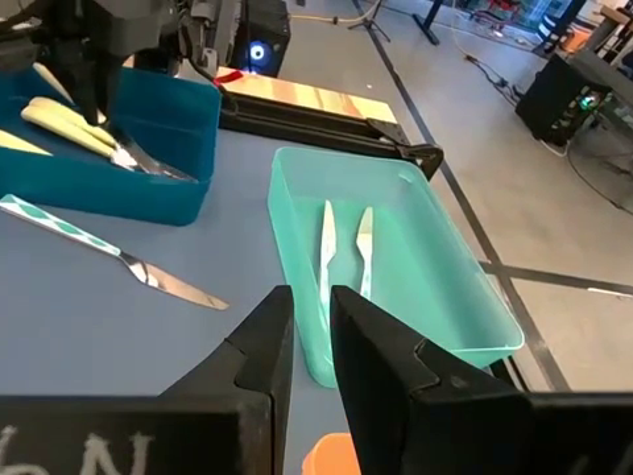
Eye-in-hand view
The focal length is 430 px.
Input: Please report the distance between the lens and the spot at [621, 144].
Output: That's 3241 mm.
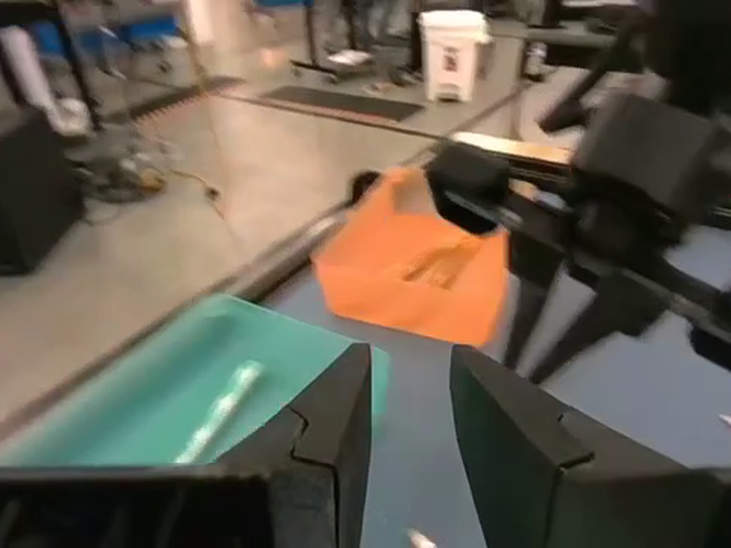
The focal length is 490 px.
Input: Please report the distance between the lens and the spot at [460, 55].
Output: That's 3646 mm.
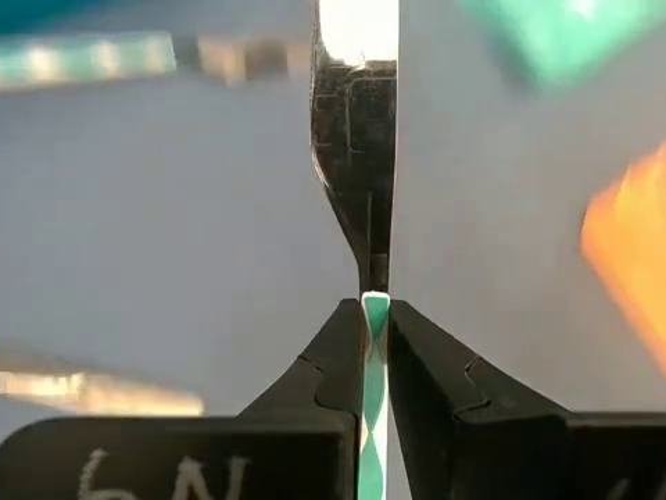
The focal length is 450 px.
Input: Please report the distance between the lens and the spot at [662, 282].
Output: That's 191 mm.
